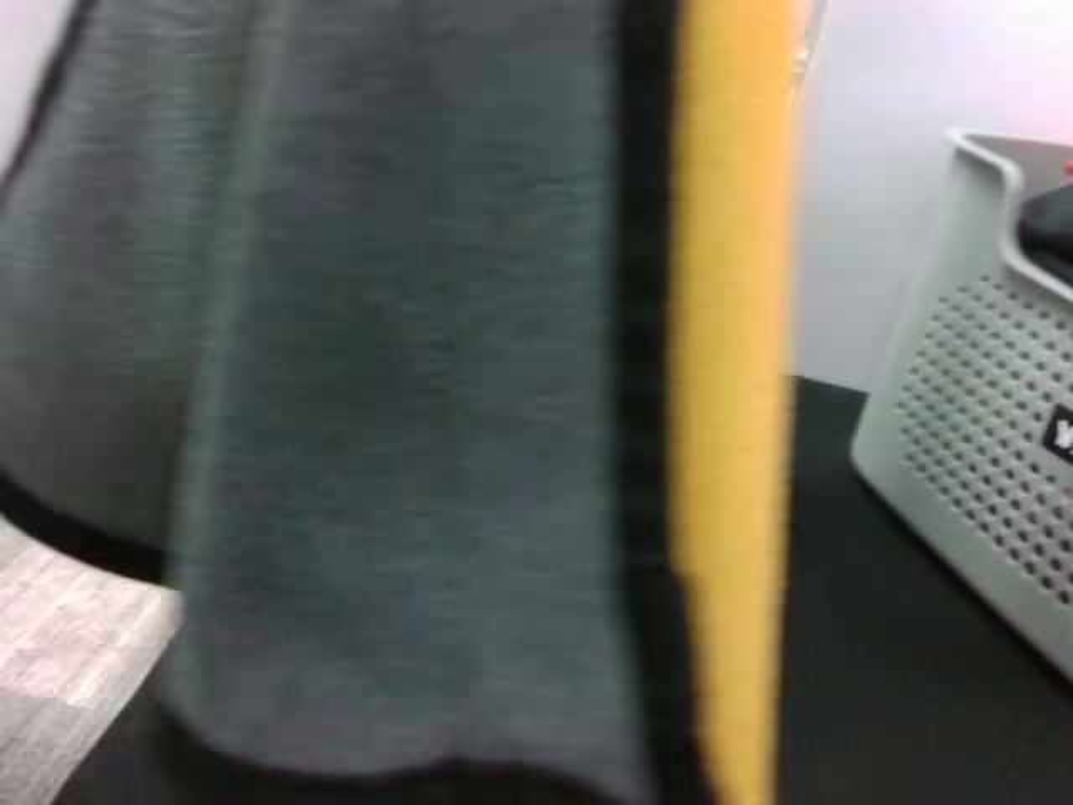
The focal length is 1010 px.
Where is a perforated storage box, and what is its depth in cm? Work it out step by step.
Pixel: (963, 440)
Opposite edges: (962, 133), (962, 574)
Size in the image = 574 - 133 = 441 px
Physical size ≈ 21.1 cm
Distance = focal length × physical size / size in the image = 1010 × 21.1 / 441 = 48.3 cm
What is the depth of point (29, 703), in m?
1.153
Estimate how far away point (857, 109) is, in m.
0.592
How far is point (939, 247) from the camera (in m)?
0.500
